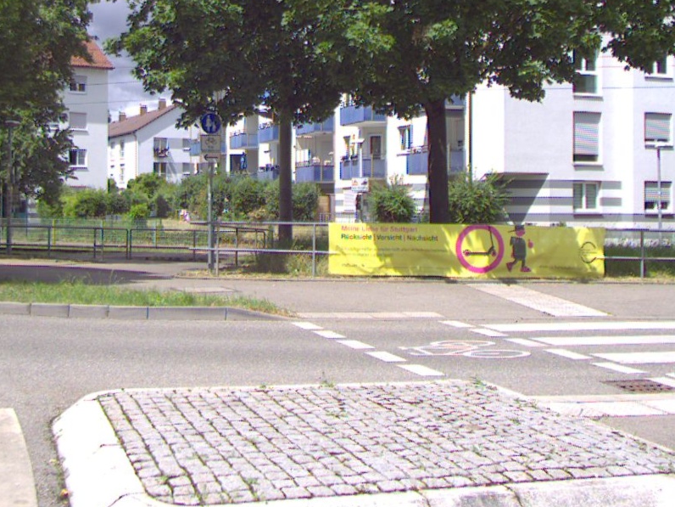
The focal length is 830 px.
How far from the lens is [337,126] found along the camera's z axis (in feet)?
153

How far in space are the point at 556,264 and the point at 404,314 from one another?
16.9 feet

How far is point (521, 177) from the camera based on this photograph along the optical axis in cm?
3526

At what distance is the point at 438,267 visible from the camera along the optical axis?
1517 centimetres

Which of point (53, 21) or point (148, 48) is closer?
point (148, 48)

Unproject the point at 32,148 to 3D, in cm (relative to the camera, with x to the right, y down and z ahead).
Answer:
(-1540, -506, 4028)

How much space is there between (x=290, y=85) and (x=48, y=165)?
22.5 m

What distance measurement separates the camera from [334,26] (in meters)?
13.7

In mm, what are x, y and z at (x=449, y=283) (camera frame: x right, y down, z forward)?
(1766, 450, 14171)

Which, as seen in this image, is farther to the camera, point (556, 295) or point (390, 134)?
point (390, 134)

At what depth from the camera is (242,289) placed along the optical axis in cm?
1267

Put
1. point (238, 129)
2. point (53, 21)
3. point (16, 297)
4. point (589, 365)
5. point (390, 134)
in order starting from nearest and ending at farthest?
point (589, 365) → point (16, 297) → point (53, 21) → point (390, 134) → point (238, 129)

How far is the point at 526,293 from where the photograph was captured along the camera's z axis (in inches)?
538

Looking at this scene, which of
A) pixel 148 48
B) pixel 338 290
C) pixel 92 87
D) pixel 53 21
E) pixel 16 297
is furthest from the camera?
pixel 92 87

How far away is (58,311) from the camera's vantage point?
10.3m

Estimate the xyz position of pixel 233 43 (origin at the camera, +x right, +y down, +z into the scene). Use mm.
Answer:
(-2004, -3888, 15821)

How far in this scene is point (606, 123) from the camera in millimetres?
36550

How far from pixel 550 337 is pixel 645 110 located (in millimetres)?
29357

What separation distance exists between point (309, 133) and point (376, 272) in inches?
1387

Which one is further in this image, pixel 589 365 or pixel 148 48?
pixel 148 48

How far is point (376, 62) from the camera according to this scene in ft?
45.7

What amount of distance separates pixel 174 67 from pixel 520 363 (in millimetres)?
8979

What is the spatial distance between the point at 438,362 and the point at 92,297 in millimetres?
4807
